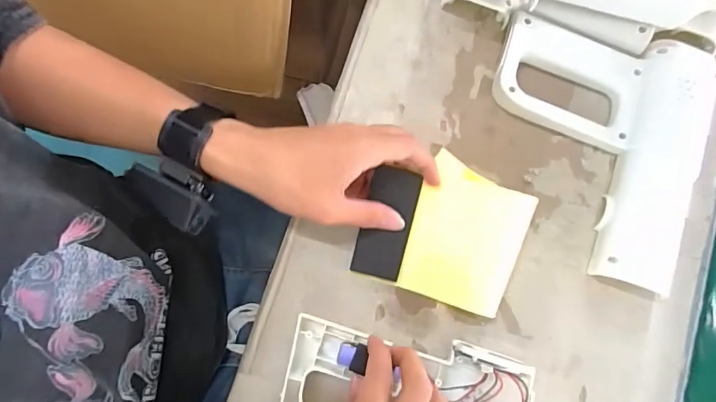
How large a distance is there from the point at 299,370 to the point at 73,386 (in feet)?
0.517

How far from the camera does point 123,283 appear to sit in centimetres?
38.3

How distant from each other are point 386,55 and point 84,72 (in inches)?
9.58

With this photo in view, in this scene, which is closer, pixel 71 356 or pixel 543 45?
pixel 71 356

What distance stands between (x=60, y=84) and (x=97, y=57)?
0.033 metres

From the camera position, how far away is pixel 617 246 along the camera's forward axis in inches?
14.90

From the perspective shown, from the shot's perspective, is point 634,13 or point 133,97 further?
point 634,13

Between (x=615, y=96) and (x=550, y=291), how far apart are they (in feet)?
0.583

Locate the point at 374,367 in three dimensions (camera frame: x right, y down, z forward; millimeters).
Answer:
(11, 110, 310)

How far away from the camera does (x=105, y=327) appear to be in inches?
13.98

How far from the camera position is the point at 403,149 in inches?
13.58

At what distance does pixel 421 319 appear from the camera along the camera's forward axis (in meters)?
0.387

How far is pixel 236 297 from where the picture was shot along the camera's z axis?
0.541 meters

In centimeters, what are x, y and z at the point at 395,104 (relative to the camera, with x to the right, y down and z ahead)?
(3.4, -8.6, 41.7)

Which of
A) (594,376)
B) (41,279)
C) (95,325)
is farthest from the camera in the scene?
(594,376)

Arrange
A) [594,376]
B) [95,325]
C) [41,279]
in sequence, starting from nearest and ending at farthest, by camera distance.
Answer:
[41,279], [95,325], [594,376]

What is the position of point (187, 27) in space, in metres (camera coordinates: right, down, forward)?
(-0.151, -0.154, 0.410)

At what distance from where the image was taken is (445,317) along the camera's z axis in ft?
1.278

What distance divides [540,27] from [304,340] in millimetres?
330

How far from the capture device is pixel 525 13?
0.402 meters

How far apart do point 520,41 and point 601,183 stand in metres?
0.141

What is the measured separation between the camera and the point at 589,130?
15.90 inches

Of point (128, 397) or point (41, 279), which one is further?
point (128, 397)
